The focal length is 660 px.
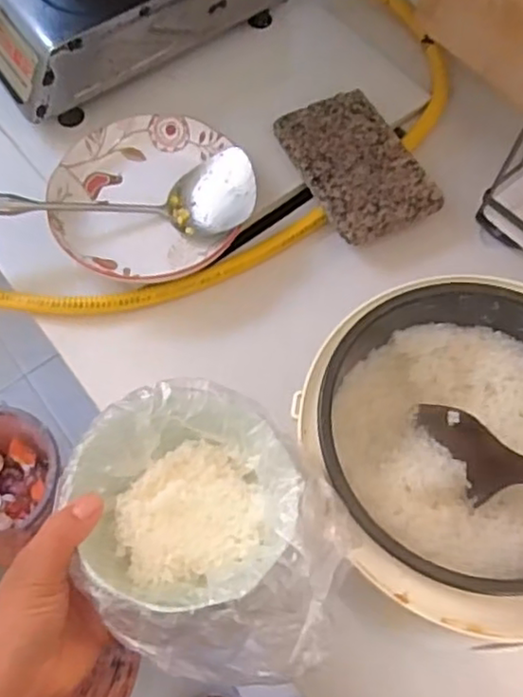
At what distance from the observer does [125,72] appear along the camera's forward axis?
0.76m

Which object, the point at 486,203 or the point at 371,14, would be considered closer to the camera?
the point at 486,203

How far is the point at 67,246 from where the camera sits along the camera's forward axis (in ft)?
2.15

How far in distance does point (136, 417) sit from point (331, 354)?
0.455 ft

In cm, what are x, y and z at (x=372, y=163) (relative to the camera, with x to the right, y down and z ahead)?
(11.9, -19.8, 71.4)

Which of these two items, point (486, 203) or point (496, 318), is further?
point (486, 203)

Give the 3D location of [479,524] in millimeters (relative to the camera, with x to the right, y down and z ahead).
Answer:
(146, 118, 450)

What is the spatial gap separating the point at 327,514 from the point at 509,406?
0.18 metres

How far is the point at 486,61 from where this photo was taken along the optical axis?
0.73m

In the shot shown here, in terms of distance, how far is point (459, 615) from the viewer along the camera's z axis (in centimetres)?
39.5

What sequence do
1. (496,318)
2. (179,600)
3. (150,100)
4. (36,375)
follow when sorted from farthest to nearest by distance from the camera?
(36,375), (150,100), (496,318), (179,600)

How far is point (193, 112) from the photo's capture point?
0.79 m

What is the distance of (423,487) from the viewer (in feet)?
1.47

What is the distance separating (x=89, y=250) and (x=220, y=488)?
0.34 metres

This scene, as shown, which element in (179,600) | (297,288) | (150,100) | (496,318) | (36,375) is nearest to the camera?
(179,600)

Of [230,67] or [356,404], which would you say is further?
[230,67]

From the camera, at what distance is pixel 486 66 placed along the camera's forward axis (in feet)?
2.42

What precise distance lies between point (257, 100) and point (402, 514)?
1.811 ft

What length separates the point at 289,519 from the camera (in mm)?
389

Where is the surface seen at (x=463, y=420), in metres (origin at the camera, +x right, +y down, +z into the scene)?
(0.140, 0.050, 0.466)

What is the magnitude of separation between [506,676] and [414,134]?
1.828 ft

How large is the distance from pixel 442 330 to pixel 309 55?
18.65 inches

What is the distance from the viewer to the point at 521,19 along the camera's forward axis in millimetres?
671
